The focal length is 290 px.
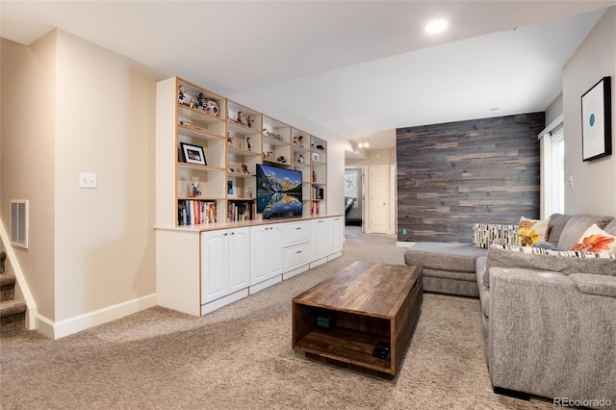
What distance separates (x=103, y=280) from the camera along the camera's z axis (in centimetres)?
246

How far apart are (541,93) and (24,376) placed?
624 centimetres

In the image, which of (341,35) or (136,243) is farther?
(136,243)

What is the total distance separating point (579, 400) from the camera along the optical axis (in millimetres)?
1345

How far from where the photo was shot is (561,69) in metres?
3.42

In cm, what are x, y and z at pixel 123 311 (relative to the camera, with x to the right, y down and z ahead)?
(-162, 93, 257)

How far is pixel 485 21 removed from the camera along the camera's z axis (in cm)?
207

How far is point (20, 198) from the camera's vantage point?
2443mm

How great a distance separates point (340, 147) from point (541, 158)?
3.73 metres

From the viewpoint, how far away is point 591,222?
221cm

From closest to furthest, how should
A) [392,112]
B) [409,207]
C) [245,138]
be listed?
[245,138] < [392,112] < [409,207]

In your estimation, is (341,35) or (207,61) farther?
(207,61)

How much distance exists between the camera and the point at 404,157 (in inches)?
244

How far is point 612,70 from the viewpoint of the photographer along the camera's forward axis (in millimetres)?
2238

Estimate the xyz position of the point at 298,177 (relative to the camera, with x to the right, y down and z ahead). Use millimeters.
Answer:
(-142, -425, 4527)

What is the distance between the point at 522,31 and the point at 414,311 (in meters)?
2.64

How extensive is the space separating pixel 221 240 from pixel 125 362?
118 cm

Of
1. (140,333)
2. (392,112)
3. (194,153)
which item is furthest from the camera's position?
(392,112)

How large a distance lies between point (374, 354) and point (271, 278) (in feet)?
6.48

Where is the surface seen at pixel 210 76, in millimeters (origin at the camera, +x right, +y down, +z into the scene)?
(-991, -1303, 2965)

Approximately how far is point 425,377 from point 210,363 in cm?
127

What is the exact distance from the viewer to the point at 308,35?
2.24 meters

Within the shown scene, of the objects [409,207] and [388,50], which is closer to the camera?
[388,50]
